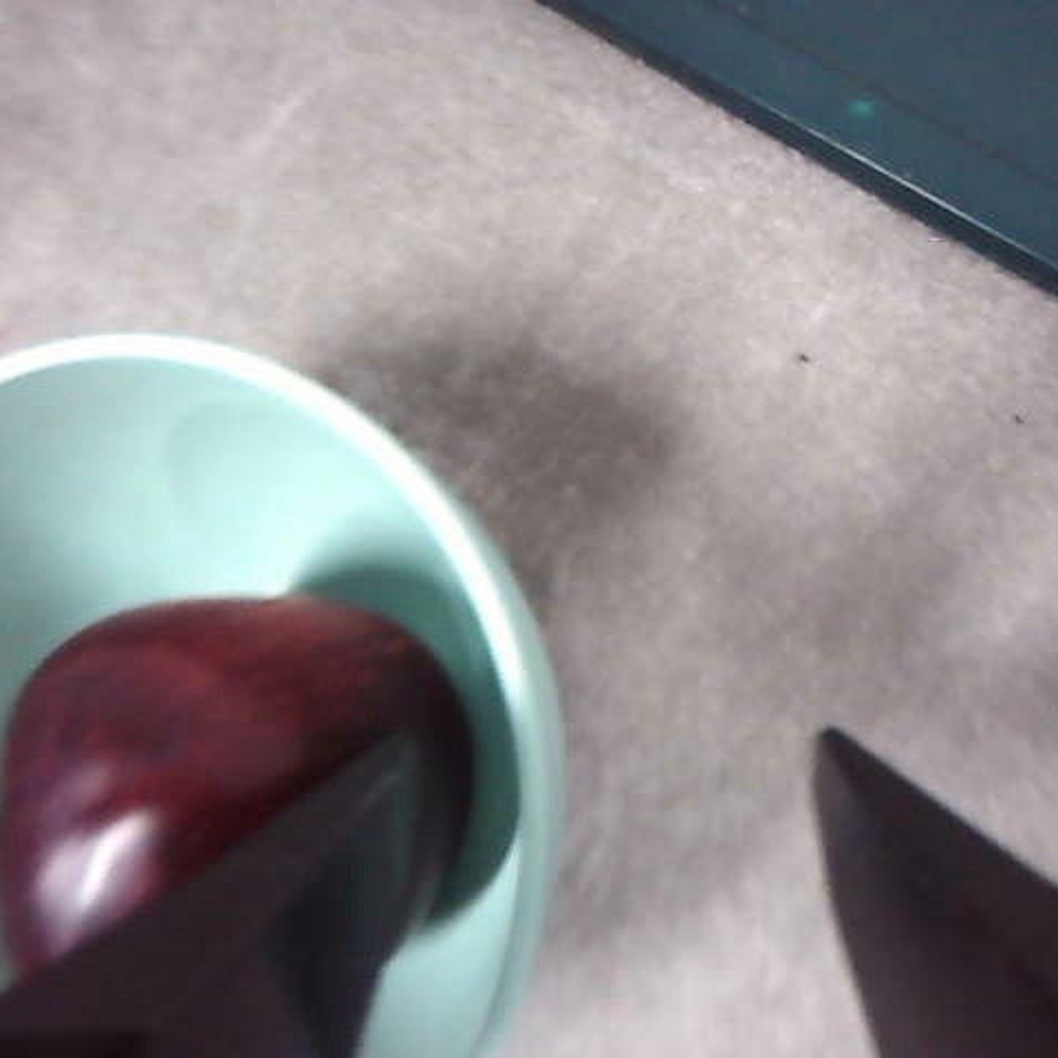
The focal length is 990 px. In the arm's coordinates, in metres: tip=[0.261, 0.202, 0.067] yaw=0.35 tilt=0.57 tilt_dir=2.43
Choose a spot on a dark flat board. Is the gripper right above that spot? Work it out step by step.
Dark flat board: pixel (1034, 133)
Spot straight below the gripper: (618, 764)
Gap right in the image ≈ 0.055 m
Gap up in the image ≈ 0.093 m
Image right, in the arm's axes = (cos(yaw), sin(yaw)) = (cos(0.35), sin(0.35)) = (0.939, 0.343)
Image up, in the arm's axes = (-sin(yaw), cos(yaw)) = (-0.343, 0.939)
Move = gap right × image right + gap up × image up = 0.055 × (0.939, 0.343) + 0.093 × (-0.343, 0.939) = (0.020, 0.106) m
Target = tip + move = (0.261, 0.202) + (0.020, 0.106) = (0.281, 0.308) m
Distance to move = √(0.020² + 0.106²) = 0.108 m
Lined up (within 0.02 m)? 0.108 ≥ 0.02, so no
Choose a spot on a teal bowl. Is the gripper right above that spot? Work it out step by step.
Teal bowl: pixel (111, 463)
Spot straight below the gripper: (618, 764)
Gap right in the image ≈ -0.083 m
Gap up in the image ≈ 0.042 m
Image right, in the arm's axes = (cos(yaw), sin(yaw)) = (cos(0.35), sin(0.35)) = (0.939, 0.343)
Image up, in the arm's axes = (-sin(yaw), cos(yaw)) = (-0.343, 0.939)
Move = gap right × image right + gap up × image up = -0.083 × (0.939, 0.343) + 0.042 × (-0.343, 0.939) = (-0.092, 0.011) m
Target = tip + move = (0.261, 0.202) + (-0.092, 0.011) = (0.169, 0.213) m
Distance to move = √((-0.092)² + 0.011²) = 0.093 m
Lined up (within 0.02 m)? 0.093 ≥ 0.02, so no
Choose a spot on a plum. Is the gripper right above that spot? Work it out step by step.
Plum: pixel (199, 752)
Spot straight below the gripper: (618, 764)
Gap right in the image ≈ -0.045 m
Gap up in the image ≈ 0.002 m
Image right, in the arm's axes = (cos(yaw), sin(yaw)) = (cos(0.35), sin(0.35)) = (0.939, 0.343)
Image up, in the arm's axes = (-sin(yaw), cos(yaw)) = (-0.343, 0.939)
Move = gap right × image right + gap up × image up = -0.045 × (0.939, 0.343) + 0.002 × (-0.343, 0.939) = (-0.043, -0.014) m
Target = tip + move = (0.261, 0.202) + (-0.043, -0.014) = (0.218, 0.188) m
Distance to move = √((-0.043)² + (-0.014)²) = 0.045 m
Lined up (within 0.02 m)? 0.045 ≥ 0.02, so no
